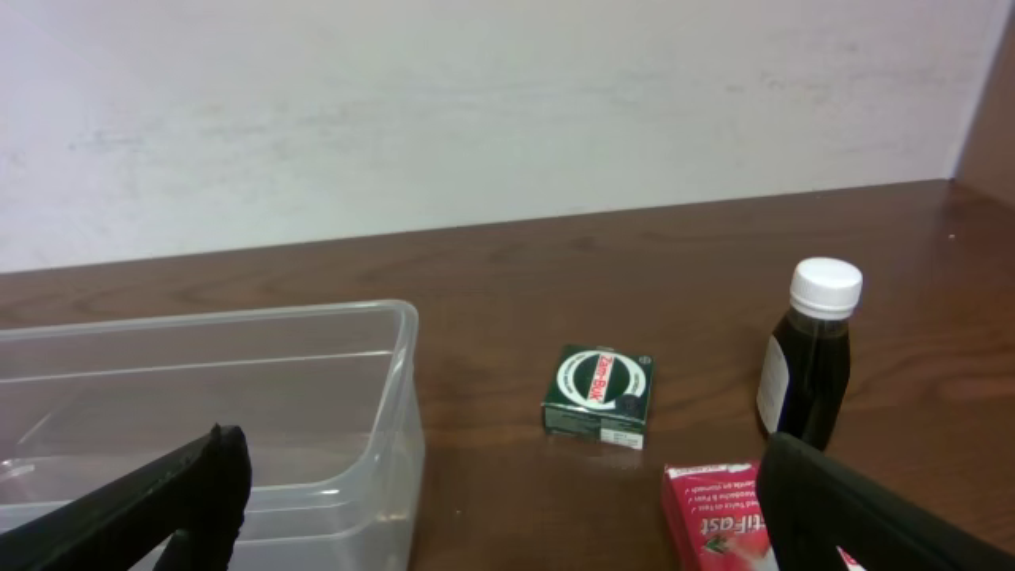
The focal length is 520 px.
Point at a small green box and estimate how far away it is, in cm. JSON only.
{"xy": [600, 387], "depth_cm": 32.2}
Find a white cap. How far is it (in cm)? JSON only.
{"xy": [827, 286], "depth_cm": 24.8}
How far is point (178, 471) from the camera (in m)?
0.075
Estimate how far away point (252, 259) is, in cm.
59.1
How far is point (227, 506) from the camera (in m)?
0.088
